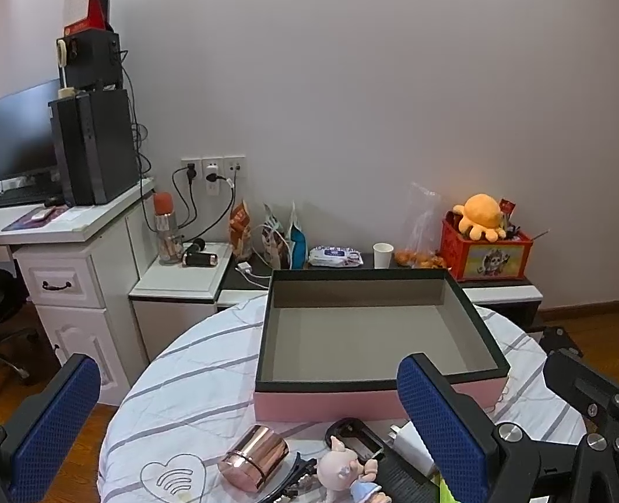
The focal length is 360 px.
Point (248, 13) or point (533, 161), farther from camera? point (533, 161)
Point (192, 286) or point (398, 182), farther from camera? point (398, 182)
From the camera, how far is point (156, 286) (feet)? roughly 3.6 feet
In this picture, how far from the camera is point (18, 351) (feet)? roughly 4.1 feet
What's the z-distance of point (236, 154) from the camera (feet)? roughly 4.1 feet
